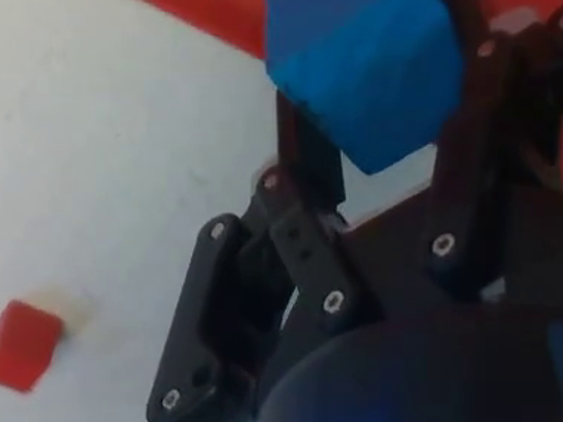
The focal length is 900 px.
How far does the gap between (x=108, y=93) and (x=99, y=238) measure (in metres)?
0.09

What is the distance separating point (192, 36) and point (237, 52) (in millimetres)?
19

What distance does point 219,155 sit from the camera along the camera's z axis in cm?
39.6

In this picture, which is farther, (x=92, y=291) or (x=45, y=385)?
(x=45, y=385)

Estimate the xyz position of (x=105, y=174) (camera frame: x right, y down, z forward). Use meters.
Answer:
(-0.079, -0.016, 0.404)

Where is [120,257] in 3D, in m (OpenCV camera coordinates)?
(-0.079, 0.023, 0.441)

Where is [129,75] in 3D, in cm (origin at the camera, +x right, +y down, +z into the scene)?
(-6.3, -5.6, 36.7)

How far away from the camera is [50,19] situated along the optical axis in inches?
13.76

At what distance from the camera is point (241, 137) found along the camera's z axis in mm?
388

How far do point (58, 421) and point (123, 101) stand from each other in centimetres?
24.5

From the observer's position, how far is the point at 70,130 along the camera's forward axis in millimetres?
387

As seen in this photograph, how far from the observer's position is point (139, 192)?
41.2 centimetres

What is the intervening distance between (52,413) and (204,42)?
0.28 meters

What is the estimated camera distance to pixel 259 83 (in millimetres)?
368

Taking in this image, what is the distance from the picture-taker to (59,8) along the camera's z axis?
346 mm

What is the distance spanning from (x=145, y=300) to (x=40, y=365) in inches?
2.39

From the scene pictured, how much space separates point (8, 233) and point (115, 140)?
0.08m

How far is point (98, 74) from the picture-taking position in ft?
1.20

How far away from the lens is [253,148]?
392mm
